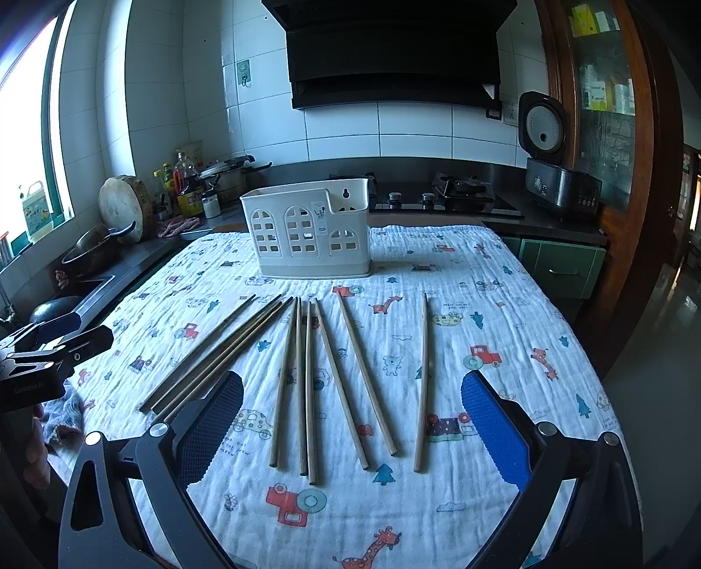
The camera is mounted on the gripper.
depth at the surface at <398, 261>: 45.7 cm
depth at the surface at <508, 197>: 92.0 cm
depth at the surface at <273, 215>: 37.8 cm
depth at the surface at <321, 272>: 42.3 cm
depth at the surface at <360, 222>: 37.5 cm
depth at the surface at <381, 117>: 98.1 cm
